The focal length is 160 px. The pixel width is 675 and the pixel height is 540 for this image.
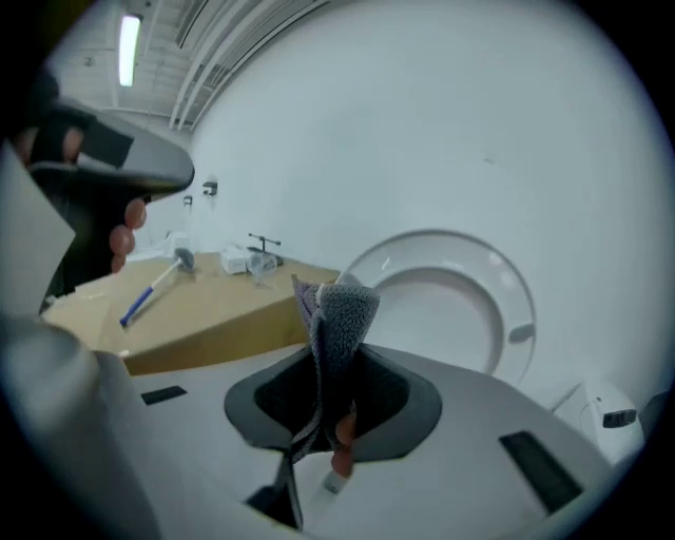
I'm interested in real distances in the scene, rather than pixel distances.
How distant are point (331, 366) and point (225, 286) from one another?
40.1 cm

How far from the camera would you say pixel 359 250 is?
50.7 centimetres

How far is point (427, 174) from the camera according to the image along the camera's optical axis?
14.45 inches

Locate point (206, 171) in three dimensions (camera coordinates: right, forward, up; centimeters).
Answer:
(-136.8, 121.8, 99.3)

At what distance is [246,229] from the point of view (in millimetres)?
844

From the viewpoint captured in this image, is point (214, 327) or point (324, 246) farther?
point (324, 246)

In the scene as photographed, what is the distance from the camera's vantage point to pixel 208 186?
1082 mm

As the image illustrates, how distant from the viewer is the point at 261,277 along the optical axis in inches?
18.12

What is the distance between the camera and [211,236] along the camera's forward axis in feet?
3.84

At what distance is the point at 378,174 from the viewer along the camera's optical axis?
1.439 feet

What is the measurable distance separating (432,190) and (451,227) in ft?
0.37

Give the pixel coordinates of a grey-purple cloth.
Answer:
[335,317]

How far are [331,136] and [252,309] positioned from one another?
2.050 ft

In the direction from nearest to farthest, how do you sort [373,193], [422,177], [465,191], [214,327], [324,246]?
[214,327] → [465,191] → [422,177] → [373,193] → [324,246]

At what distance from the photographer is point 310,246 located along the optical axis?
0.61 m

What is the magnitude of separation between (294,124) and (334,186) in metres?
0.43

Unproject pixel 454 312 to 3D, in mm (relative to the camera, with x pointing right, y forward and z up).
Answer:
(168, 195, -66)

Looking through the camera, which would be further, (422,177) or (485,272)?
(422,177)

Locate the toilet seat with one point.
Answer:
(506, 307)
